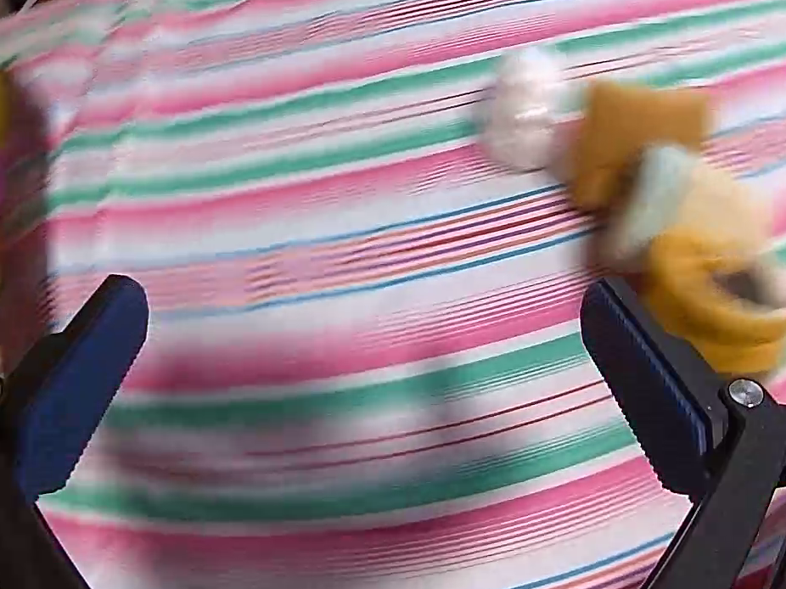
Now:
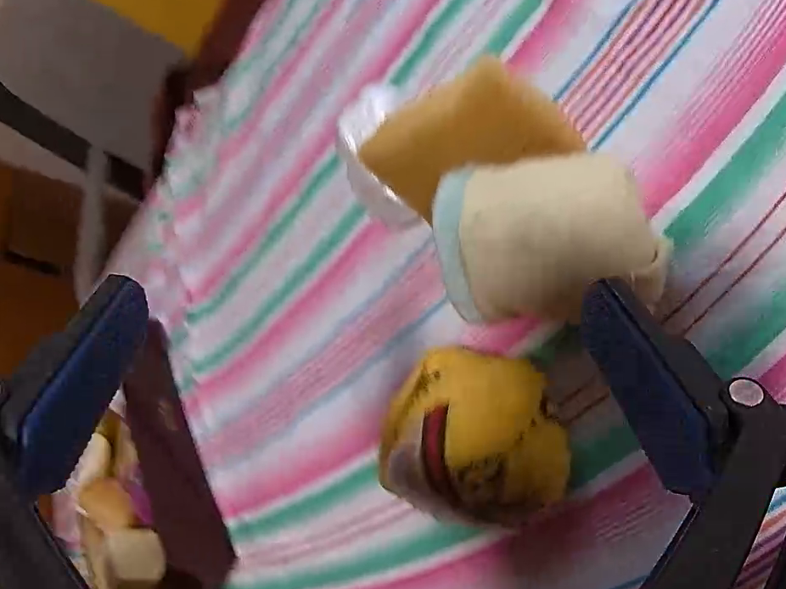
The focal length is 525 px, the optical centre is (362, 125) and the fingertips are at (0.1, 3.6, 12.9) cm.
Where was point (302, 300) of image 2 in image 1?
[335, 178]
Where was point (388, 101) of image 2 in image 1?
[559, 65]
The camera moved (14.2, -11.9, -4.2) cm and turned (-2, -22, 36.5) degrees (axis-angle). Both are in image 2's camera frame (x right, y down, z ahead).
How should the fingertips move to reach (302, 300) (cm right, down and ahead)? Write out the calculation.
Match in image 1: (335, 178)
Lens distortion: small
Without the rotation = (335, 178) rotated by (2, 22, -36.5) degrees = (563, 104)
Shift in x = 563 - 302 = 261 px
Pixels from centre = 563 - 362 = 201 px
Depth = (focal length * move right - pixels from centre * move ahead) / shift = (525 * 14.2 - 201 * (-4.2)) / 261 = (7455 - (-844.2)) / 261 = 8299.2 / 261 = 31.8 cm
Right of the camera: about -3.8 cm
Down from the camera: about 11.1 cm
From the fingertips = (right, down, depth) - fingertips = (-3.8, 11.1, 31.8) - (0.1, 3.6, 12.9) = (-3.9, 7.5, 18.9) cm
Between the fingers? no
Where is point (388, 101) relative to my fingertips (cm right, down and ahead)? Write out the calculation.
Match in image 1: (559, 65)
Lens distortion: small
Without the rotation = (559, 65) rotated by (2, 22, -36.5) degrees = (720, -173)
Shift in x = 720 - 388 = 332 px
Pixels from centre = 720 - 362 = 358 px
Depth = (focal length * move right - pixels from centre * move ahead) / shift = (525 * 14.2 - 358 * (-4.2)) / 332 = (7455 - (-1503.6)) / 332 = 8958.6 / 332 = 27.0 cm
Right of the camera = (x - centre x) * depth / focal length = (388 - 362) * 27.0 / 525 = 1.3 cm
Down from the camera = (y - centre y) * depth / focal length = (101 - 125) * 27.0 / 525 = -1.2 cm
From the fingertips = (right, down, depth) - fingertips = (1.3, -1.2, 27.0) - (0.1, 3.6, 12.9) = (1.2, -4.8, 14.1) cm
Between the fingers? no
